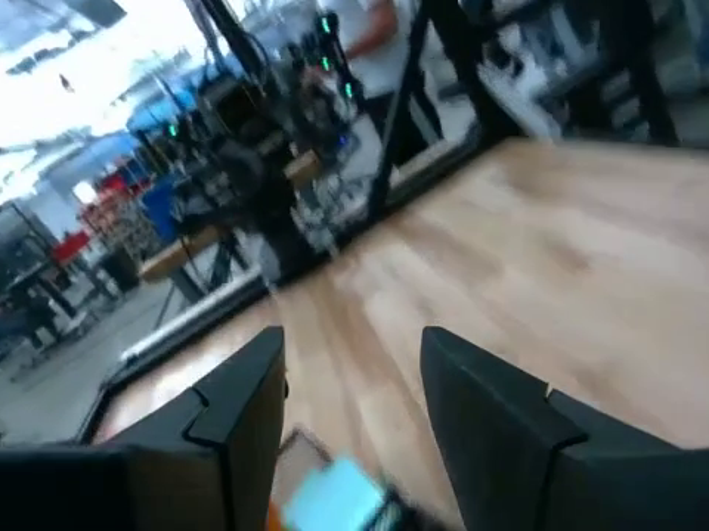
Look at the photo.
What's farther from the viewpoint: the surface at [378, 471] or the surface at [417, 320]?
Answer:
the surface at [417, 320]
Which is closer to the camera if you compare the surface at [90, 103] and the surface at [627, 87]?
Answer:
the surface at [627, 87]
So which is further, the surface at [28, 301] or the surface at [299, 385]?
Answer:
the surface at [28, 301]
